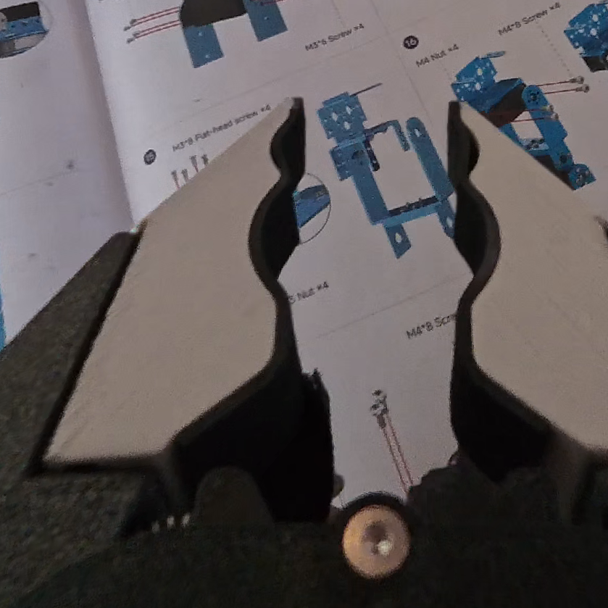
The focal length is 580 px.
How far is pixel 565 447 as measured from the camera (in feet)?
0.22

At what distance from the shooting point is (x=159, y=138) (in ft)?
0.66

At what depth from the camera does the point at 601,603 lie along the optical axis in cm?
5.2

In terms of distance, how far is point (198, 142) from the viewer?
19.4 cm

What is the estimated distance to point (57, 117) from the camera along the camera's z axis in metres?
0.21

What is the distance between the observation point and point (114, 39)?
0.695 feet

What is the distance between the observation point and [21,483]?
0.07 meters

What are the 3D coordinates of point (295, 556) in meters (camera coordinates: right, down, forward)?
(0.000, 0.020, 0.058)

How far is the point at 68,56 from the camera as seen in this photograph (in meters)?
0.22

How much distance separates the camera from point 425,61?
17.5cm
